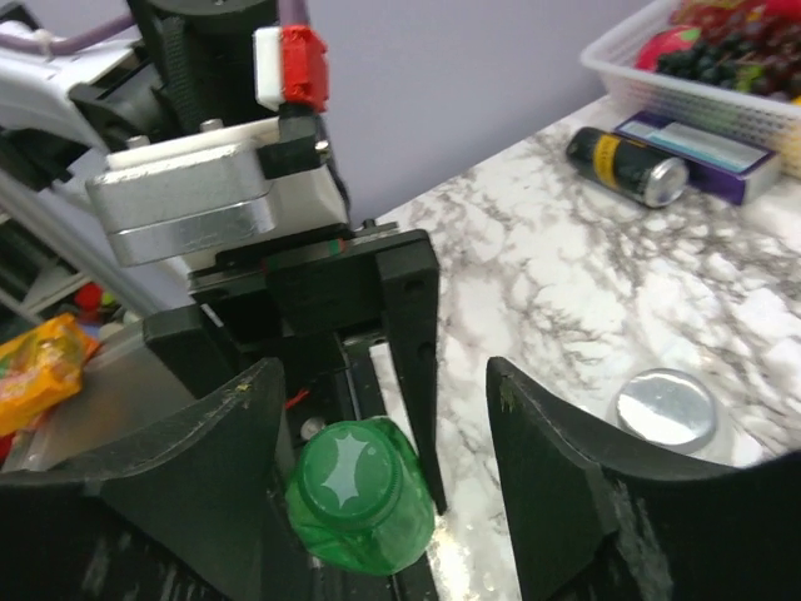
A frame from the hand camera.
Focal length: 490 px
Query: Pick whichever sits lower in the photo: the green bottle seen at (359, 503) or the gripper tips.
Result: The green bottle seen at (359, 503).
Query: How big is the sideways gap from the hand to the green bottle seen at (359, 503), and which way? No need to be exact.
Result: 6 millimetres to the left.
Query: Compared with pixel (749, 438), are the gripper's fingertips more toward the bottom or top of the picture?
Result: Top.
